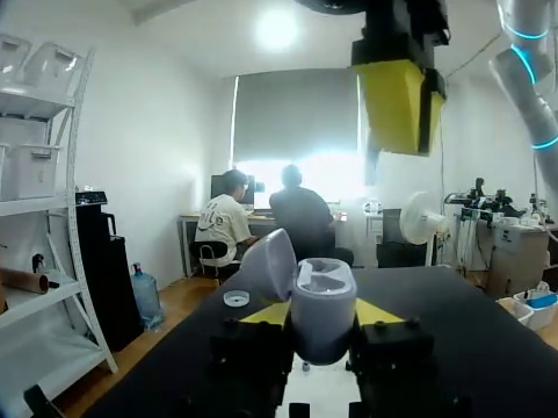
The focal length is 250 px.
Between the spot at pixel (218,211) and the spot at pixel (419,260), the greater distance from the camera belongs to the spot at pixel (218,211).
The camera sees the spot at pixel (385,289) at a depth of fifty-five centimetres.
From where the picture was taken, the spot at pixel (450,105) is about two hundred thirty centimetres away.
